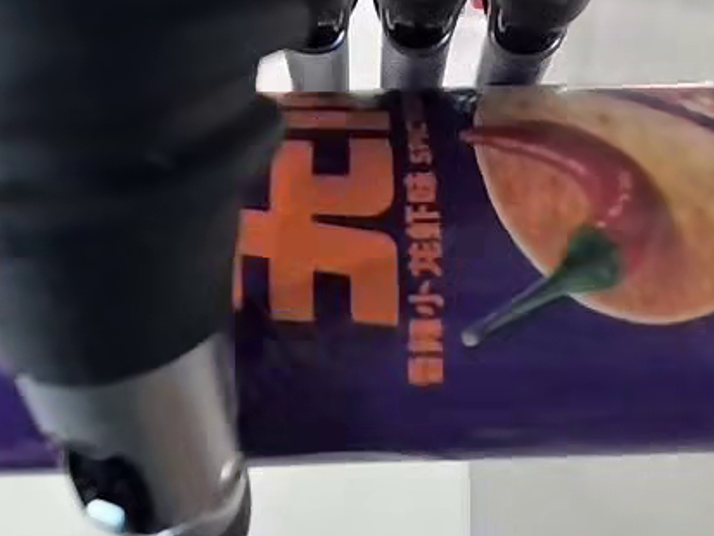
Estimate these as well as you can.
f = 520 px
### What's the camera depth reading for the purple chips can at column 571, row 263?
~88 mm

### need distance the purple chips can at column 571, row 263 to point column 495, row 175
~19 mm

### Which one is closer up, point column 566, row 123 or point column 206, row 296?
point column 206, row 296

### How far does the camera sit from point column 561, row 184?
~92 mm

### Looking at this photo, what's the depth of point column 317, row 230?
~88 mm

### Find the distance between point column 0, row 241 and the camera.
~47 mm

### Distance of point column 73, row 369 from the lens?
~58 mm

